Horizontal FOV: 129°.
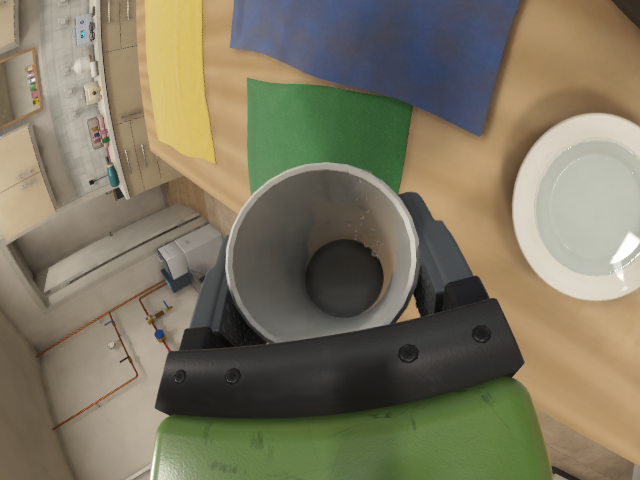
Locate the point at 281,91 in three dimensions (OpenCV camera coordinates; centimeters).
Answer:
(-3.8, -14.5, 24.8)

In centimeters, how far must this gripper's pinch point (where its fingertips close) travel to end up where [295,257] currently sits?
4.0

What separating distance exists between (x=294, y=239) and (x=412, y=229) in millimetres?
76

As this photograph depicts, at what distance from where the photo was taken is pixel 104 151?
1.766 metres

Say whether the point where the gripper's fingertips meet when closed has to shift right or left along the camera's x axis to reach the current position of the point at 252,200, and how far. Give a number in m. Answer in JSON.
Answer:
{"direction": "left", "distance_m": 0.029}

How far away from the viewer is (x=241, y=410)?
0.056 metres

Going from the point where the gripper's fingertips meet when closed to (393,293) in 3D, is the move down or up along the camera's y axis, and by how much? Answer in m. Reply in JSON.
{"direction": "down", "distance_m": 0.020}

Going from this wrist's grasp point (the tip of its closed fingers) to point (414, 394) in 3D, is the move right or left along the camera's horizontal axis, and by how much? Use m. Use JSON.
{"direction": "right", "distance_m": 0.016}

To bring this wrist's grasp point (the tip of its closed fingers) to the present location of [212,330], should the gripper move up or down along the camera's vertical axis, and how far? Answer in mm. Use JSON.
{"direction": "down", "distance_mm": 28}

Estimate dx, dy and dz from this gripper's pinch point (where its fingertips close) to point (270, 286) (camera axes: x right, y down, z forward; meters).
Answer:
(-0.026, 0.020, -0.001)

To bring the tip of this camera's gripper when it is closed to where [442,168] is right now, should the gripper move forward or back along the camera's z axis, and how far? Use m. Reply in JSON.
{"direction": "forward", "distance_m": 0.050}

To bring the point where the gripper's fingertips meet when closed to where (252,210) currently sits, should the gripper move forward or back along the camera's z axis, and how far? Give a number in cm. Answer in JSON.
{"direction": "back", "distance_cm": 2.4}

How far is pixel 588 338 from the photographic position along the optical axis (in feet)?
0.447

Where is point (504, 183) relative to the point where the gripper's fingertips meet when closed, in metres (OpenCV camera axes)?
(0.116, -0.038, 0.022)

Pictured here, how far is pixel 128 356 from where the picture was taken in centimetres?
191.3

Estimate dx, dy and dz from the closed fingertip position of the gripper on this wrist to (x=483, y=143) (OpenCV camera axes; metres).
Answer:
(0.101, -0.063, 0.021)

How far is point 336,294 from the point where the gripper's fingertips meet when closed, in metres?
0.062

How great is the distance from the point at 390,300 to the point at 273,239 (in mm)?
60

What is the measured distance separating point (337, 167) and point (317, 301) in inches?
4.22

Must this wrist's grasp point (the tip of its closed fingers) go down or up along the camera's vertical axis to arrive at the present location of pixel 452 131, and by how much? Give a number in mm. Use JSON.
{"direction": "up", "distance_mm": 73}
